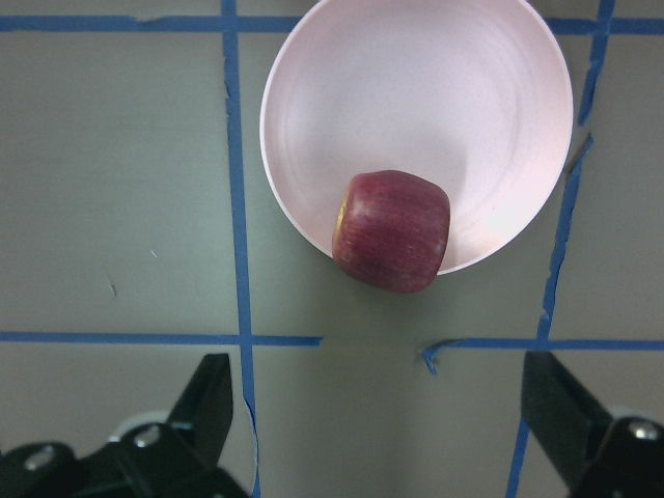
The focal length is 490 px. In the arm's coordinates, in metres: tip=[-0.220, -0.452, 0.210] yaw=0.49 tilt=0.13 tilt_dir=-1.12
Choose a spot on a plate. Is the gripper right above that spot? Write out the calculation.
Plate: at (448, 92)
Spot straight below the gripper: (365, 240)
Gap right in the picture: about 0.056 m
Gap up in the picture: about 0.079 m
Picture right, in the arm's axes = (cos(yaw), sin(yaw)) = (cos(0.49), sin(0.49)) = (0.882, 0.471)
Picture up, in the arm's axes = (-sin(yaw), cos(yaw)) = (-0.471, 0.882)
Move = gap right * picture right + gap up * picture up = 0.056 * (0.882, 0.471) + 0.079 * (-0.471, 0.882) = (0.012, 0.096) m
Target = tip + move = (-0.220, -0.452) + (0.012, 0.096) = (-0.208, -0.356) m
Length of the move = sqrt(0.012^2 + 0.096^2) = 0.097 m
Lined up (within 0.02 m)? 0.097 >= 0.02, so no
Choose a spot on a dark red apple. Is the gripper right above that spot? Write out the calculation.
Dark red apple: at (392, 222)
Spot straight below the gripper: (365, 240)
Gap right in the picture: about 0.015 m
Gap up in the picture: about 0.011 m
Picture right, in the arm's axes = (cos(yaw), sin(yaw)) = (cos(0.49), sin(0.49)) = (0.882, 0.471)
Picture up, in the arm's axes = (-sin(yaw), cos(yaw)) = (-0.471, 0.882)
Move = gap right * picture right + gap up * picture up = 0.015 * (0.882, 0.471) + 0.011 * (-0.471, 0.882) = (0.008, 0.017) m
Target = tip + move = (-0.220, -0.452) + (0.008, 0.017) = (-0.212, -0.435) m
Length of the move = sqrt(0.008^2 + 0.017^2) = 0.019 m
Lined up (within 0.02 m)? 0.019 < 0.02, so yes
